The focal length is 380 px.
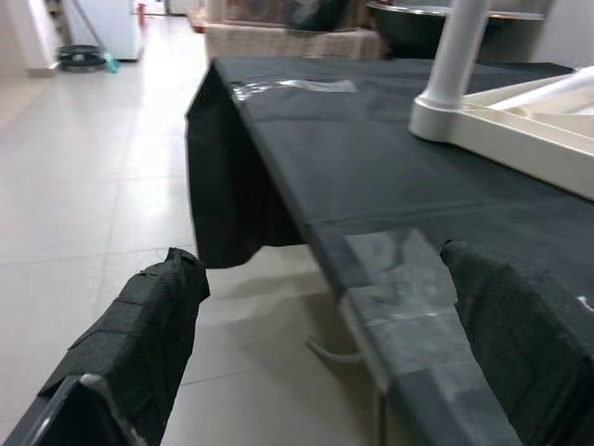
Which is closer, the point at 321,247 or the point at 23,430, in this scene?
the point at 23,430

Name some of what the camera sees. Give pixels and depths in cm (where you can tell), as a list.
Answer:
- flipped tabletop [519, 130]: 37.2 cm
- tile floor [83, 187]

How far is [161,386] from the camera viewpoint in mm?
76

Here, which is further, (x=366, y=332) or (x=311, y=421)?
(x=311, y=421)

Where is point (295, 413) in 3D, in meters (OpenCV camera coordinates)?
(-0.014, 0.426, 0.839)

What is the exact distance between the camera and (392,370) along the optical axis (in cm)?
17.8

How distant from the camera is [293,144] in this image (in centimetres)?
39.1

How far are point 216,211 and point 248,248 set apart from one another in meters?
0.139

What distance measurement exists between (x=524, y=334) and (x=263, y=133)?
0.370m

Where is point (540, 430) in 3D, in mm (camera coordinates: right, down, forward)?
(43, 38, 68)

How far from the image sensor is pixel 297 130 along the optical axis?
0.423 metres

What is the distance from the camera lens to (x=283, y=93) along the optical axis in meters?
0.524

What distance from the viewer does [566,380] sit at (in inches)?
2.40

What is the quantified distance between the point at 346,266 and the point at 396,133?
25.1cm

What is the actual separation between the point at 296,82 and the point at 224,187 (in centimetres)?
32.9

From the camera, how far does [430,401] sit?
0.165 m

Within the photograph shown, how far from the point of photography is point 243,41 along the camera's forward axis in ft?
3.581

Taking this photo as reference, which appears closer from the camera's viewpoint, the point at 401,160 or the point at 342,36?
the point at 401,160
